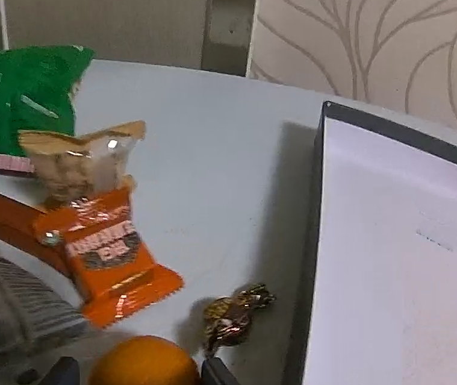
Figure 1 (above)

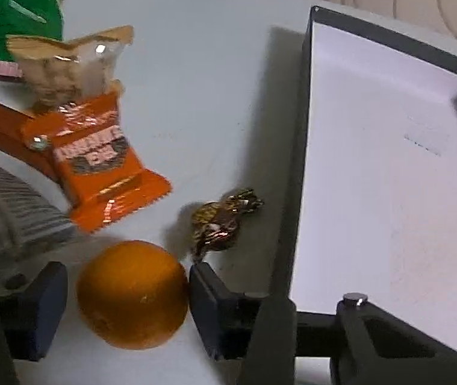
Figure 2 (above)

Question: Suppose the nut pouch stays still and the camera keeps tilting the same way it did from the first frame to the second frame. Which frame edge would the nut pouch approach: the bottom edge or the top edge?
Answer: the top edge

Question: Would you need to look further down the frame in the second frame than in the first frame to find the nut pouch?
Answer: no

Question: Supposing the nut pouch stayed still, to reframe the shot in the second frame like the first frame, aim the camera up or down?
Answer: up

